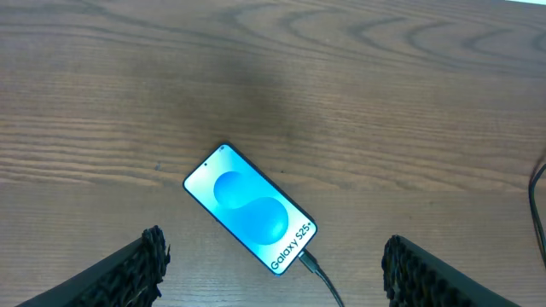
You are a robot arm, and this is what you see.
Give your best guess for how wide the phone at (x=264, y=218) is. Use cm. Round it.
7 cm.

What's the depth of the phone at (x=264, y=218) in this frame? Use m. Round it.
0.32 m.

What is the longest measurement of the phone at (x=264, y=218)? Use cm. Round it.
16 cm.

